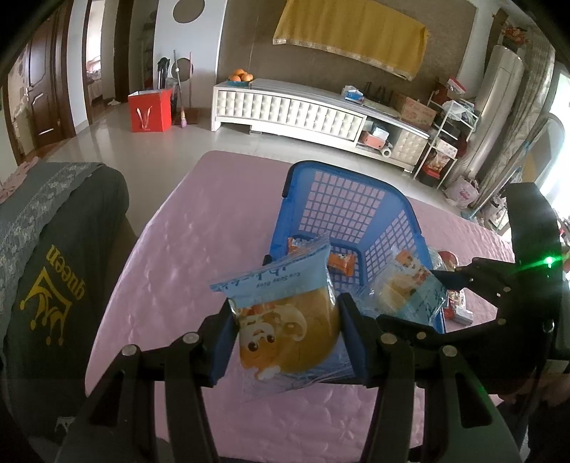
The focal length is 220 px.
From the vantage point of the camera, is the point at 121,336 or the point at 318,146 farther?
the point at 318,146

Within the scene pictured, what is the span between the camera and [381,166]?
1648 mm

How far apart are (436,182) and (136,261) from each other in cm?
217.6

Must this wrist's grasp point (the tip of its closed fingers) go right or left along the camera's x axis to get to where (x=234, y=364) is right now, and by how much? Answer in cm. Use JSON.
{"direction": "left", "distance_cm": 6.4}

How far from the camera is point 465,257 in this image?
0.44m

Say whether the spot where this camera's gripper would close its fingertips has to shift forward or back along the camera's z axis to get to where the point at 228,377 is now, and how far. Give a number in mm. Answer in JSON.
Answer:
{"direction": "forward", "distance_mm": 83}

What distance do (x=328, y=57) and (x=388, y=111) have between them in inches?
26.15

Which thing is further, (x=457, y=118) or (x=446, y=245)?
(x=457, y=118)

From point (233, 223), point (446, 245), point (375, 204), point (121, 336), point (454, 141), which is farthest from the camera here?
point (454, 141)

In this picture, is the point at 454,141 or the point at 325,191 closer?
the point at 325,191

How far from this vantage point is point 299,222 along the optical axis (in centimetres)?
36.6

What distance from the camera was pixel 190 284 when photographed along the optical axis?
11.09 inches

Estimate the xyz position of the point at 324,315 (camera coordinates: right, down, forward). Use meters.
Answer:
(0.017, 0.035, 0.097)

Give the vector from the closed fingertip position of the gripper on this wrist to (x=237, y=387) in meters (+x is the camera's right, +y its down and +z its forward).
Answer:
(-0.060, 0.138, 0.077)

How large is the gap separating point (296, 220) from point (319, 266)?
255 mm

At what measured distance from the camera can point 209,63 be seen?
4.371 feet

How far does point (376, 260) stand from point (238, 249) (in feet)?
0.72

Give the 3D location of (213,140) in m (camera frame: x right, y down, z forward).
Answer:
(-0.555, -0.734, 1.443)

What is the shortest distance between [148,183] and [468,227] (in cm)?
153.5

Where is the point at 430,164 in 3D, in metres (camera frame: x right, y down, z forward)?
(1.228, -0.644, 1.522)

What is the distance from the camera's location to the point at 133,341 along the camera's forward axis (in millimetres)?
207

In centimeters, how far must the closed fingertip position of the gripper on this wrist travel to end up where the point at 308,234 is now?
25.6

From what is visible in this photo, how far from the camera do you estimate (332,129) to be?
1501mm

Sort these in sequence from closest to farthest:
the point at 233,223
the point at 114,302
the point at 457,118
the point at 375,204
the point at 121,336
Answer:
the point at 121,336 < the point at 114,302 < the point at 375,204 < the point at 233,223 < the point at 457,118

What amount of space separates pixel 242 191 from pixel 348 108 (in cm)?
136.0

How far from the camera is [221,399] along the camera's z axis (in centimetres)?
19.3

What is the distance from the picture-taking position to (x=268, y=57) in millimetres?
1347
